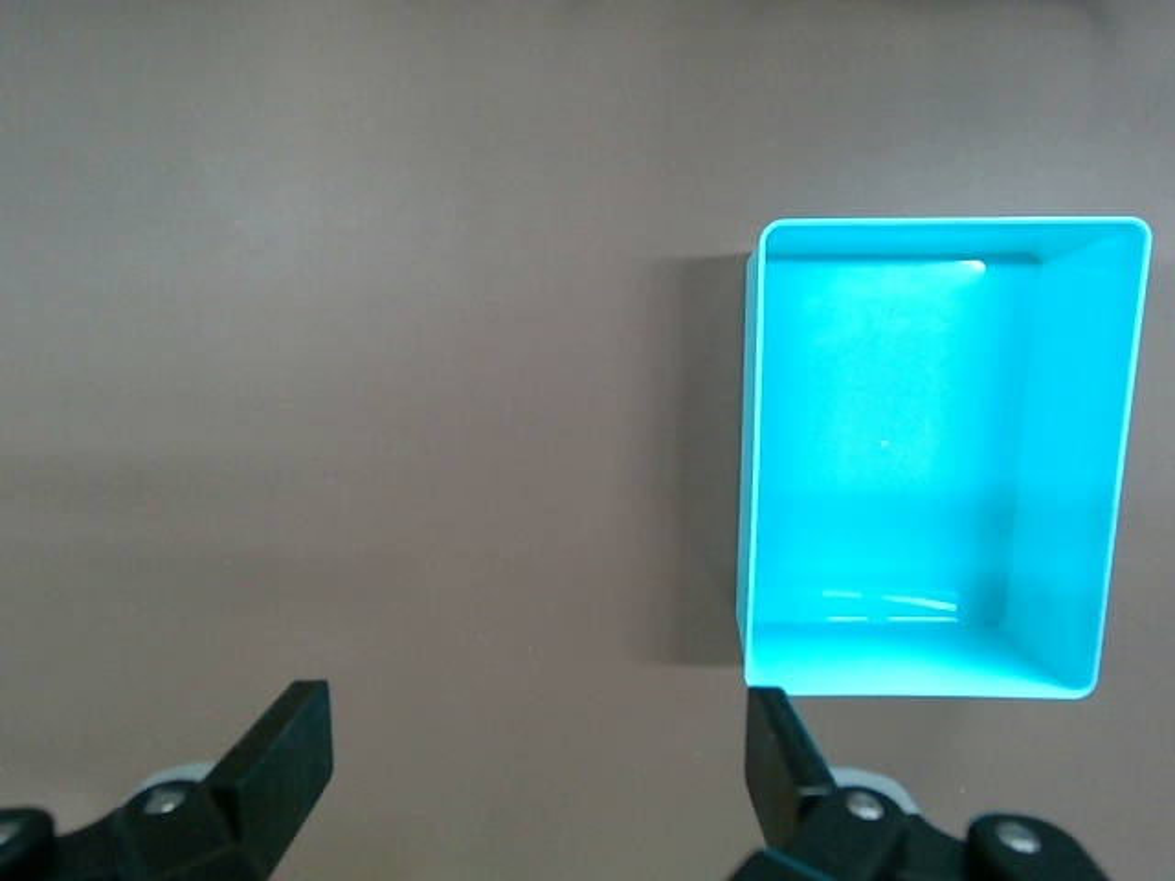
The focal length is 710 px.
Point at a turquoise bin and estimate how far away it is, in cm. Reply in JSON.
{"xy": [940, 375], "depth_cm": 55.1}
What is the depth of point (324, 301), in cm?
56.2
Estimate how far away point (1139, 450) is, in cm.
55.2
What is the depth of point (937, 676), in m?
0.503
